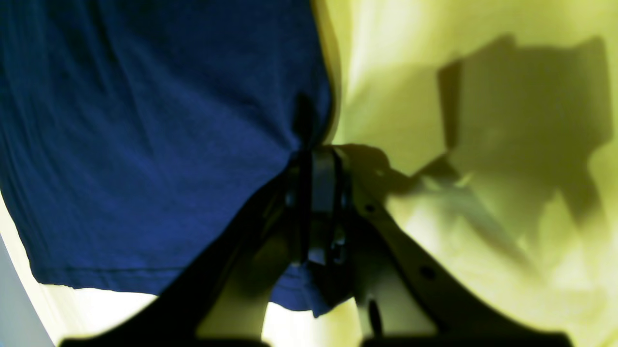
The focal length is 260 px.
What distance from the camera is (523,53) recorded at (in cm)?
8.0

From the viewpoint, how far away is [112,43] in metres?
0.148

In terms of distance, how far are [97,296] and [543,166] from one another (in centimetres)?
37.4

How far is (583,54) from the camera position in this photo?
7.4 centimetres

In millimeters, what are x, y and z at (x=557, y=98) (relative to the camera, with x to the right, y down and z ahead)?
(75, -24, 80)

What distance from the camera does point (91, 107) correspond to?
0.165 meters

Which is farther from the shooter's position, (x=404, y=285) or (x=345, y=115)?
(x=345, y=115)

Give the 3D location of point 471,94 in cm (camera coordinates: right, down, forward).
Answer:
(5.4, -2.8, 8.9)

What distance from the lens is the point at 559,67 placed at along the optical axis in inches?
3.04

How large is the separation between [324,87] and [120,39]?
12.5 cm

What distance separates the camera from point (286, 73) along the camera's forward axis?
0.111 m

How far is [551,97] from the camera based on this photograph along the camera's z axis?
8.0 centimetres

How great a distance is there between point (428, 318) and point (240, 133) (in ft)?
0.346

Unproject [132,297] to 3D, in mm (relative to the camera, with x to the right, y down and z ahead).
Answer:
(-160, 107, 228)

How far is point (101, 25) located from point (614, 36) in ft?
0.735

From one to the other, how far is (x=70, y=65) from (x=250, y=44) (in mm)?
132

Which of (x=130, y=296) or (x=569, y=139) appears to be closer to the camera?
(x=569, y=139)

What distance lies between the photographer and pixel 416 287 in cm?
5.8

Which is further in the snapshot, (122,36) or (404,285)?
(122,36)

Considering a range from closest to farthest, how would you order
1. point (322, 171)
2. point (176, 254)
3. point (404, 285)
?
1. point (404, 285)
2. point (322, 171)
3. point (176, 254)

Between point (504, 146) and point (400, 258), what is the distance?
5.9 cm

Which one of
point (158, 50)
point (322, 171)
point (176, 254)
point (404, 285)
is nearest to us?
point (404, 285)

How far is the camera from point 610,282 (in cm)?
8.9
